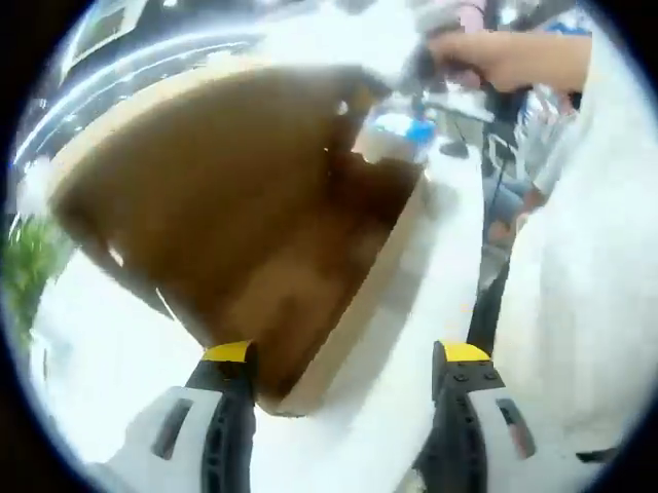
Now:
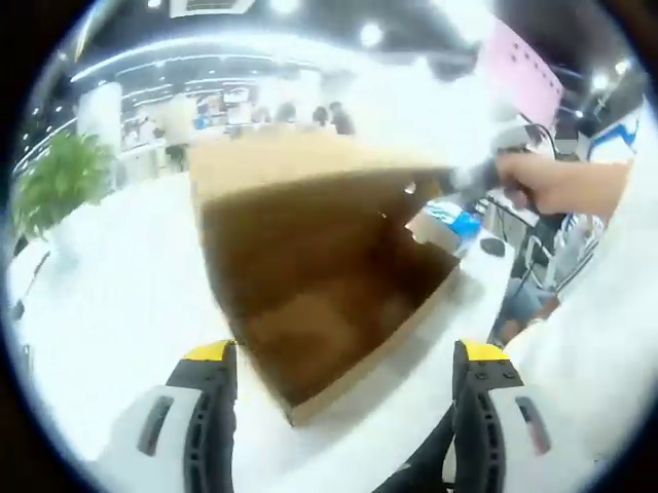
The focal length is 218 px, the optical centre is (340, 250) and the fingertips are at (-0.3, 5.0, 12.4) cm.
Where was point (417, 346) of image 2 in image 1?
[407, 282]
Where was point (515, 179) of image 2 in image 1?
[456, 59]
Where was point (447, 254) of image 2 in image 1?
[407, 164]
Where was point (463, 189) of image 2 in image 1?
[398, 86]
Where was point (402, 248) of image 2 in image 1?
[357, 175]
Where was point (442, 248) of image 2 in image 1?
[400, 159]
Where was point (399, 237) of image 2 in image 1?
[349, 165]
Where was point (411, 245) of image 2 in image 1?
[366, 169]
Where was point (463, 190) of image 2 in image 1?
[398, 87]
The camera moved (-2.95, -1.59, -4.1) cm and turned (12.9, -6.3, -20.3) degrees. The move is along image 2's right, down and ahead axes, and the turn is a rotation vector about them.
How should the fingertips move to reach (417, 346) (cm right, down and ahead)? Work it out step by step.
Match in image 1: (407, 282)
Lens distortion: too large to triangulate
Depth ≈ 26.5 cm
Right of the camera ≈ 10.6 cm
Down from the camera ≈ 13.2 cm
Offset = (right, down, depth) − fingertips = (10.6, 13.2, 26.5) − (-0.3, 5.0, 12.4) = (10.9, 8.2, 14.1) cm
Would closing now pinch that exact spot? no
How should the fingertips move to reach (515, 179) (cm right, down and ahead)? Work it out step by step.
Match in image 1: (456, 59)
Lens distortion: too large to triangulate
Depth ≈ 18.3 cm
Right of the camera ≈ 20.4 cm
Down from the camera ≈ -8.3 cm
Offset = (right, down, depth) − fingertips = (20.4, -8.3, 18.3) − (-0.3, 5.0, 12.4) = (20.7, -13.3, 5.9) cm
Would closing now pinch that exact spot? no
